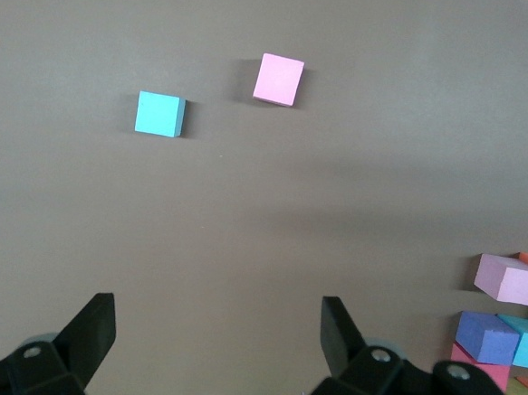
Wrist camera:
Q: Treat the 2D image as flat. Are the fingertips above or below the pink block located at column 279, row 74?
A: below
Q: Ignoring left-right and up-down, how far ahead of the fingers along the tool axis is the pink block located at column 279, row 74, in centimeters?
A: 35.9 cm
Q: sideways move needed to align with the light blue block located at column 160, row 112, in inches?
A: left 4.3 in
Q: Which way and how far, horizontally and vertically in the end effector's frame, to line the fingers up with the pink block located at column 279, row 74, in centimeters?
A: right 6.5 cm, then up 18.7 cm
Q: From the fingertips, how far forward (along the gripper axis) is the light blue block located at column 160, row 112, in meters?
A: 0.363 m
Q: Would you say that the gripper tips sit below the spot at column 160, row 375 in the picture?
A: no
